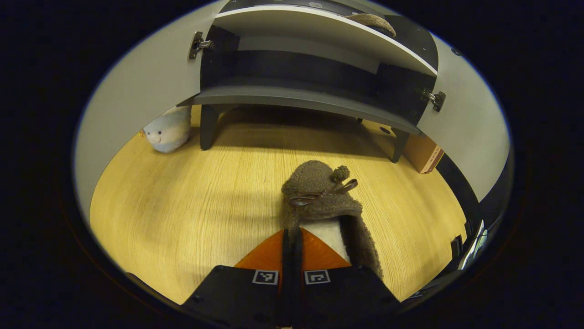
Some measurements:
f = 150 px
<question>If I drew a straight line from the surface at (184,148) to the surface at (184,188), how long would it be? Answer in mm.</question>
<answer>128 mm</answer>
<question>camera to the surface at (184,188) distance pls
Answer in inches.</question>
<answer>7.5 in</answer>
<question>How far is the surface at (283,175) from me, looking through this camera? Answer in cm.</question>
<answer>25.0 cm</answer>
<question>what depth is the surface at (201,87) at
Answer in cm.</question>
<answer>19.7 cm</answer>
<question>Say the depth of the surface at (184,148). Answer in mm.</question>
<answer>260 mm</answer>
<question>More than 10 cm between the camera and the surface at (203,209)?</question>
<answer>yes</answer>
